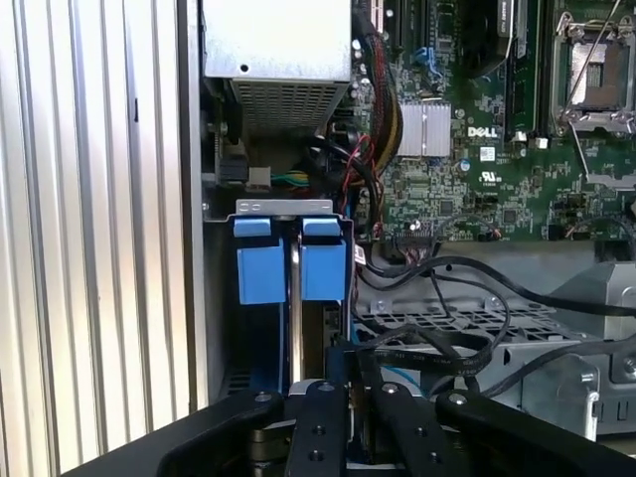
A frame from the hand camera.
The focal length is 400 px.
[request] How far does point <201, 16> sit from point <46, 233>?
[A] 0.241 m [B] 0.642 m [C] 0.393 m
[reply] A
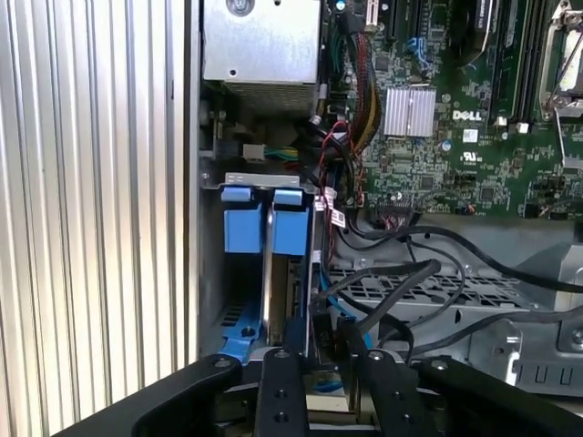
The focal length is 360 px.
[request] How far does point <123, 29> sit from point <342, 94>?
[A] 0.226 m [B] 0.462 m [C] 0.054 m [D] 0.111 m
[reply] A
